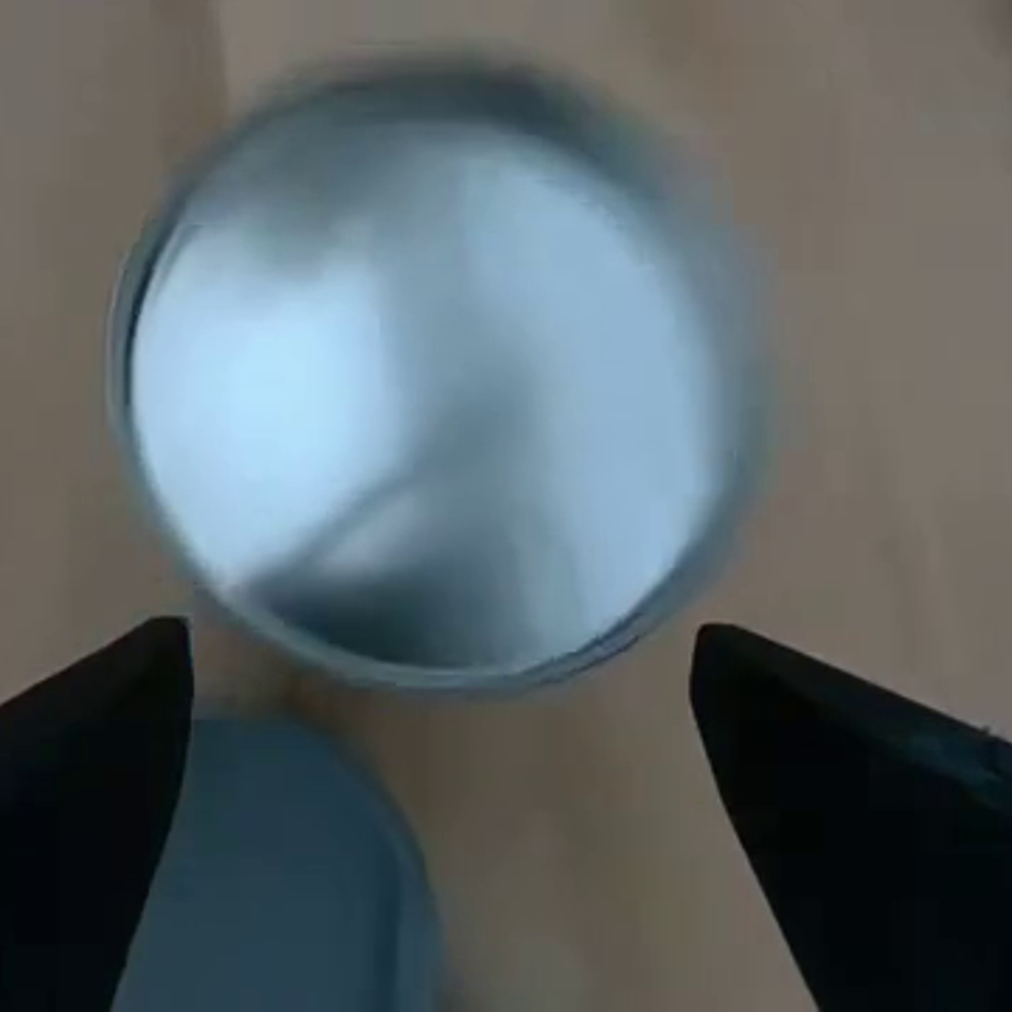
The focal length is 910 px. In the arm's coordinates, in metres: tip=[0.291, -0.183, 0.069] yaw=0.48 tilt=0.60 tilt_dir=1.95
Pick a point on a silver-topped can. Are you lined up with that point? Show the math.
Silver-topped can: at (431, 423)
Spot straight below the gripper: (463, 674)
Offset right in the picture ≈ -0.004 m
Offset up in the picture ≈ 0.026 m
Picture right, in the arm's axes = (cos(yaw), sin(yaw)) = (cos(0.48), sin(0.48)) = (0.887, 0.462)
Picture up, in the arm's axes = (-sin(yaw), cos(yaw)) = (-0.462, 0.887)
Move = offset right · picture right + offset up · picture up = -0.004 · (0.887, 0.462) + 0.026 · (-0.462, 0.887) = (-0.016, 0.021) m
Target = tip + move = (0.291, -0.183) + (-0.016, 0.021) = (0.275, -0.162) m
Distance to move = √((-0.016)² + 0.021²) = 0.026 m
Lined up (within 0.02 m)? 0.026 ≥ 0.02, so no
